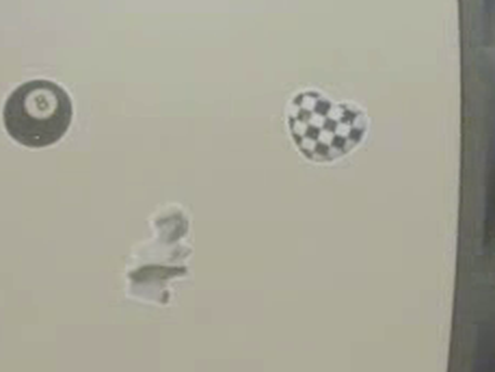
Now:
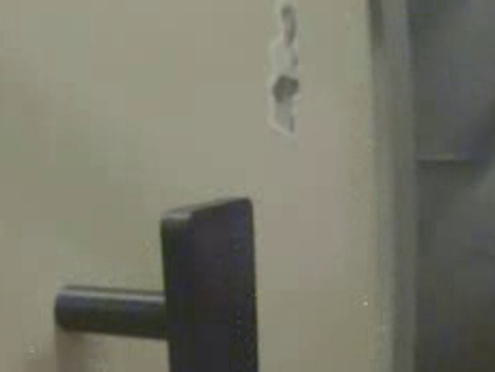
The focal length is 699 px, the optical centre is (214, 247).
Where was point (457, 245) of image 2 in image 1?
hidden
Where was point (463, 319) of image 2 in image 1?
out of view
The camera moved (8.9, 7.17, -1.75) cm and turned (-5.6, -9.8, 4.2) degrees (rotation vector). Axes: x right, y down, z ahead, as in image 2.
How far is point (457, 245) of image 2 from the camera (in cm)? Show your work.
Match in image 1: hidden, so can't triangulate
Depth ≈ 88.8 cm
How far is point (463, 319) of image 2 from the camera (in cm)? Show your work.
Match in image 1: out of view, so can't triangulate
Depth ≈ 90.2 cm
